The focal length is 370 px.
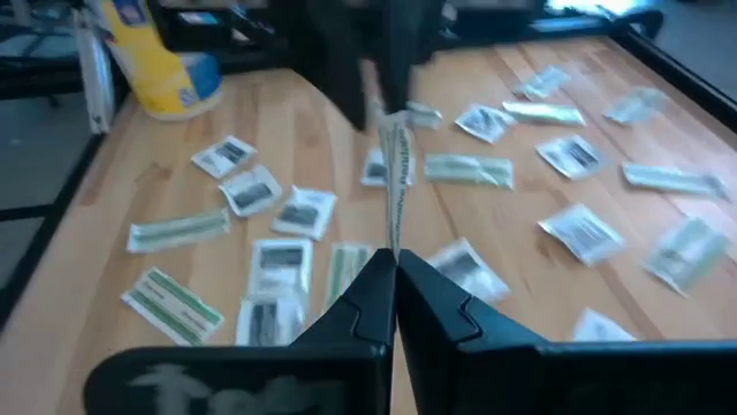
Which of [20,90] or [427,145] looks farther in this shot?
[20,90]

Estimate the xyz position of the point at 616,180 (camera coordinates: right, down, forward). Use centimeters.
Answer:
(25.0, -2.4, 37.3)

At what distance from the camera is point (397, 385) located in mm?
255

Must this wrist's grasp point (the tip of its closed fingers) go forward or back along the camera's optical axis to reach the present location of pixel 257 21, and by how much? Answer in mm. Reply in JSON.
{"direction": "forward", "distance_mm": 67}

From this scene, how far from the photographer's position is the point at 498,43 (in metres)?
0.572

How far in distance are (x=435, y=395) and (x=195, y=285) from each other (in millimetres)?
290

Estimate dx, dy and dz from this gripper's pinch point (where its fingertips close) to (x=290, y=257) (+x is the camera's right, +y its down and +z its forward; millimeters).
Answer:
(-77, 28, 219)

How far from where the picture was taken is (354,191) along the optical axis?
1.243ft

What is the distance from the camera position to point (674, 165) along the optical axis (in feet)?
1.261

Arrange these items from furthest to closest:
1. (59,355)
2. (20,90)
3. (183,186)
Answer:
(20,90), (183,186), (59,355)

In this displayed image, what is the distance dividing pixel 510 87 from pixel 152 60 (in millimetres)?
435

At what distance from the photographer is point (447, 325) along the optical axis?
0.212 feet

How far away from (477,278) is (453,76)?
319 millimetres

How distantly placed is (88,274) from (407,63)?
0.339 metres

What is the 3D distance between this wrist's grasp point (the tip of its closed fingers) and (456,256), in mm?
224

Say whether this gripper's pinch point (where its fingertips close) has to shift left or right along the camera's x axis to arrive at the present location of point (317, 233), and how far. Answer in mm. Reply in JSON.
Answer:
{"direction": "left", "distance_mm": 56}

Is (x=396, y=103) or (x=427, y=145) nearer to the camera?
(x=396, y=103)

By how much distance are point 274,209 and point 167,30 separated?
0.210 m

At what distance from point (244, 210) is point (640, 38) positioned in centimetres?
59.7

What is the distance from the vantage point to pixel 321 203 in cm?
36.9

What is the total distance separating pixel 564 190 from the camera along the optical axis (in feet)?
1.206

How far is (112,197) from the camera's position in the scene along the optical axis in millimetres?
388

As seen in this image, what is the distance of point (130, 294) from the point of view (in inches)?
12.18

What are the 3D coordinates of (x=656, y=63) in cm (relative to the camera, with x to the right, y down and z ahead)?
(39.3, -19.0, 50.3)

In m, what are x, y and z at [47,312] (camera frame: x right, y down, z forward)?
(-0.259, 0.088, 0.301)

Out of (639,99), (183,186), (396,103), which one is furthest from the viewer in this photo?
(639,99)

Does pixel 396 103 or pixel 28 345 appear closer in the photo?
pixel 396 103
